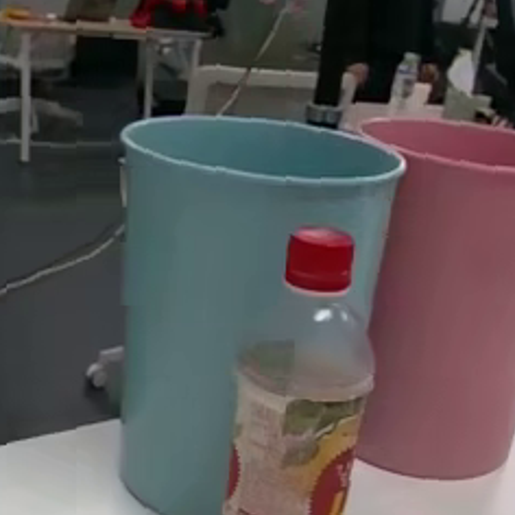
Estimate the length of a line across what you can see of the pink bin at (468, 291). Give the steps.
Real size ≈ 27.0 cm
Opposite edges: (397, 472), (484, 122)
Size in pixels = √((484 − 397)² + (472 − 122)²) = 361 px
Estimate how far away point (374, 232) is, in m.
0.471
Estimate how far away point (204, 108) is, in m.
2.005
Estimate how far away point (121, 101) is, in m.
6.642
